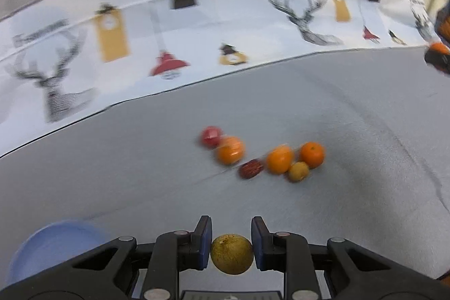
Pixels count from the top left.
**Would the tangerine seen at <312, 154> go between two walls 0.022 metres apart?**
No.

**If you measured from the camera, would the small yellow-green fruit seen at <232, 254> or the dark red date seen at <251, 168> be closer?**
The small yellow-green fruit.

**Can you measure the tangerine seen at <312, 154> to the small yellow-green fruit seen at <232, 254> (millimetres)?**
About 252 millimetres.

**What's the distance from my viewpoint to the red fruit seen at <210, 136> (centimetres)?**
About 35.6 centimetres.

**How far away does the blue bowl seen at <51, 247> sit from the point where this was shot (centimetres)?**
About 25.1 centimetres.

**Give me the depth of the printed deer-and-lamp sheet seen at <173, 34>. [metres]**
About 0.480 metres.

